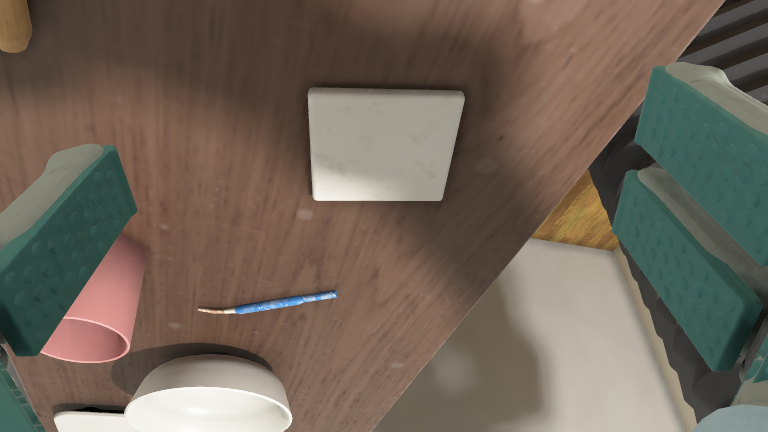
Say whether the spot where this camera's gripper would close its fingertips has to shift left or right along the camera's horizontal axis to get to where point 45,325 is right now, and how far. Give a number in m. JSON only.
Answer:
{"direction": "left", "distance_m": 0.060}

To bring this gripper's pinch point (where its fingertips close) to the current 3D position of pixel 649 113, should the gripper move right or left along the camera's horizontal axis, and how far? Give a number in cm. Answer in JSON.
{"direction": "right", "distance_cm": 6.0}

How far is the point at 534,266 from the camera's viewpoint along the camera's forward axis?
169.0cm

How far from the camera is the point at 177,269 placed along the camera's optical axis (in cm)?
43.4

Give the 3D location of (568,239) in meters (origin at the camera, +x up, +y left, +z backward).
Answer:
(-0.078, -0.611, -1.786)

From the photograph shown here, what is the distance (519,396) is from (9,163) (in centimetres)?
128.6

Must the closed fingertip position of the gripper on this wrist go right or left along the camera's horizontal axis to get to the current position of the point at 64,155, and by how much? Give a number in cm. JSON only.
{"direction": "left", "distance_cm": 6.9}

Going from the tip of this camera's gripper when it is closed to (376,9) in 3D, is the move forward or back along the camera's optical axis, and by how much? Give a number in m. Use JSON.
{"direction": "forward", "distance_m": 0.143}

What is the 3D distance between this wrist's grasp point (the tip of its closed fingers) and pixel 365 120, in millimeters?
191

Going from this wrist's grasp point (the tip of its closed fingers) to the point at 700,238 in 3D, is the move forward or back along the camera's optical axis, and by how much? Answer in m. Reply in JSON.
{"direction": "back", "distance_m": 0.022}

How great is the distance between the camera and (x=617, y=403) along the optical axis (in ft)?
4.76

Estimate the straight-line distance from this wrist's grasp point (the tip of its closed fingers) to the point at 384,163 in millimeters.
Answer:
215

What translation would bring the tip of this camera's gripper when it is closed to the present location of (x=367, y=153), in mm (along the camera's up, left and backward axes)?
(27, 9, -206)

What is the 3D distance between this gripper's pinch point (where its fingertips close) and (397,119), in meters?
0.19

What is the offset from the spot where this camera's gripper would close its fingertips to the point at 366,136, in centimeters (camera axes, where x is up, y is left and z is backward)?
(3.6, 0.9, -19.6)

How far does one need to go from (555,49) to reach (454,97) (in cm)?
6.0

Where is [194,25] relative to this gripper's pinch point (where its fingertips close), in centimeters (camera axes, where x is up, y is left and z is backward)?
(8.5, 9.5, -14.4)

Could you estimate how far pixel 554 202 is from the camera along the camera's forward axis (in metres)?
0.40

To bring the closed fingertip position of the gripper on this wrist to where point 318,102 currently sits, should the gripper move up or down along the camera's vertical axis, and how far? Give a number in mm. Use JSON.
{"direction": "up", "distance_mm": 52}

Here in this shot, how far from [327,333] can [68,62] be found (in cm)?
33.2
